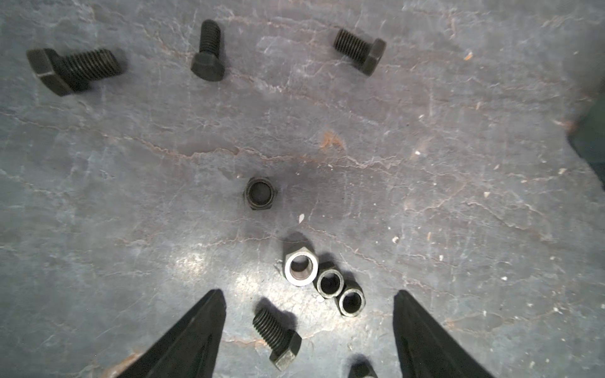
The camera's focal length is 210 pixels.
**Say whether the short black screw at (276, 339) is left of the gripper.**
yes

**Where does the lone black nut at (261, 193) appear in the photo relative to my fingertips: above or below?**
above

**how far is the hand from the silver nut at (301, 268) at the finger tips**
approximately 6.5 centimetres

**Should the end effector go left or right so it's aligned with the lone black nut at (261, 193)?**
left

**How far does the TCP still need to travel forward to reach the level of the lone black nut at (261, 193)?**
approximately 7.0 centimetres

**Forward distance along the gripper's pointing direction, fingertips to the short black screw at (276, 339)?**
approximately 2.3 centimetres

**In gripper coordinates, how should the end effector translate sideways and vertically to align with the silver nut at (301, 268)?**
left 0.2 centimetres; down 3.7 centimetres

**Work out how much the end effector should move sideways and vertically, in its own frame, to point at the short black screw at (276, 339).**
left 1.9 centimetres; down 6.5 centimetres

